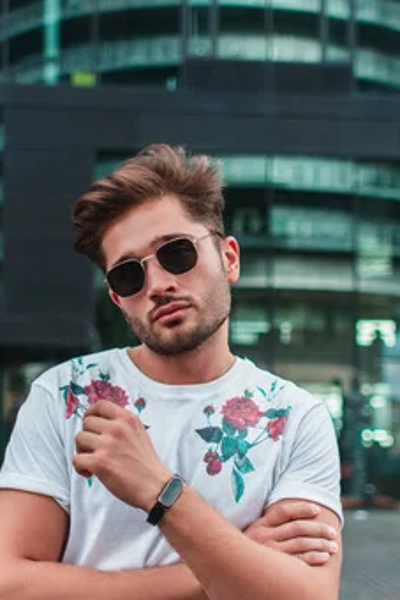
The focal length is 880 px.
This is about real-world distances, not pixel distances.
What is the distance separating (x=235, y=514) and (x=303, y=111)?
16625 millimetres

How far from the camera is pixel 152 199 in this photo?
5.49 ft

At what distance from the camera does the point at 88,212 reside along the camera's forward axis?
1.67m

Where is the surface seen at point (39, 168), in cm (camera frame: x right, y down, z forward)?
(-305, -250, 1694)

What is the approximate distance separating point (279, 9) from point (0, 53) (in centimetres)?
548

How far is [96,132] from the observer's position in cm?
1705

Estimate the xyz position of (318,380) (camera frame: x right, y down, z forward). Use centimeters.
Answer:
(234, 161, 1730)

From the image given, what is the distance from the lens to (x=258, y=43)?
698 inches

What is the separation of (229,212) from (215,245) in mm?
16196

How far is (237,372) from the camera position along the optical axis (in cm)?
166

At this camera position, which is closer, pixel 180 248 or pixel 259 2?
pixel 180 248

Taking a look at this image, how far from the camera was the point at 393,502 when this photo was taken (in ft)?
55.5

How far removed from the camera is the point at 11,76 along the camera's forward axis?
17.3 meters

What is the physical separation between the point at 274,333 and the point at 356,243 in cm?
264

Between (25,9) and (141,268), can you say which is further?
(25,9)

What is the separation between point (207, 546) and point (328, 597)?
0.94 feet

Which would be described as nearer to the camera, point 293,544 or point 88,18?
point 293,544

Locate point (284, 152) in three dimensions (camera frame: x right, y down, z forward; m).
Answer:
(1.65, -2.88, 17.40)

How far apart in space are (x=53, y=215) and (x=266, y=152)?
4.32m

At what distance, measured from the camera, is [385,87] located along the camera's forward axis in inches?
706

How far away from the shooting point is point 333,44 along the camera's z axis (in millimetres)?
17920
